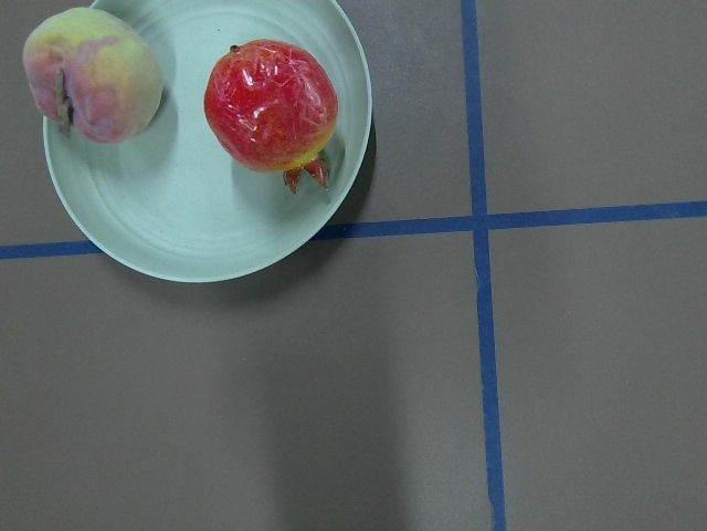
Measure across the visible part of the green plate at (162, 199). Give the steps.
True span ≈ 22.5 cm
Edge pixels: (44, 141), (367, 141)
Span in pixels = 367 - 44 = 323 px
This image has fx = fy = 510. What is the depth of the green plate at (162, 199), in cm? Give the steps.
Distance = focal length * true span / span in pixels = 510 * 22.5 / 323 = 35.5 cm
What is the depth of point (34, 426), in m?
0.374
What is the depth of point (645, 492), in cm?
32.7
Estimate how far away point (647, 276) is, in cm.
33.3
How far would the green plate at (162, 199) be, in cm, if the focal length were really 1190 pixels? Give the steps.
Distance = focal length * true span / span in pixels = 1190 * 22.5 / 323 = 82.9 cm
